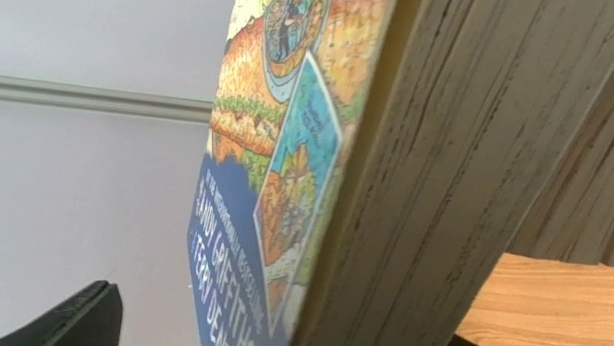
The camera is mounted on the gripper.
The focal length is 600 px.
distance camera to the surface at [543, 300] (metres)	0.455
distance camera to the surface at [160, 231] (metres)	0.963
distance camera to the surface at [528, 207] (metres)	0.087
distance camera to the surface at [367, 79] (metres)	0.077
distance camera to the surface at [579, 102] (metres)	0.082
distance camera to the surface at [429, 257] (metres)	0.087
